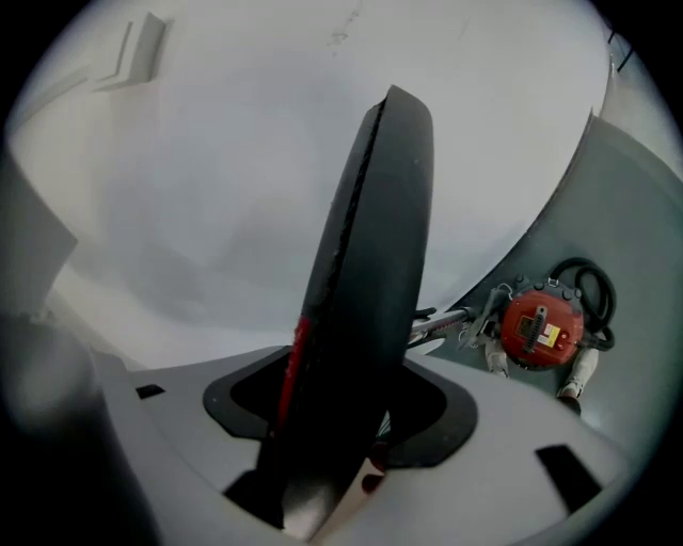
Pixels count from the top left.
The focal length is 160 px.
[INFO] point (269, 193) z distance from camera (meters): 0.216
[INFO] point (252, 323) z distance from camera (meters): 0.457
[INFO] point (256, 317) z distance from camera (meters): 0.437
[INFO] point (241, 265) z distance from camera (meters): 0.295
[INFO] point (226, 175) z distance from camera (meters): 0.177
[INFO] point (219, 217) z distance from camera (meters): 0.215
